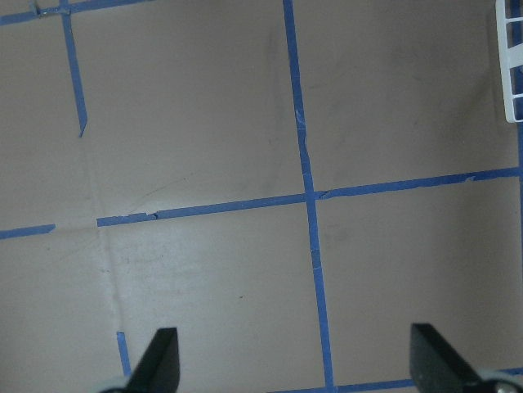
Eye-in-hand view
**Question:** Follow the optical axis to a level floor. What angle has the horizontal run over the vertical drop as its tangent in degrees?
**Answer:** 8°.

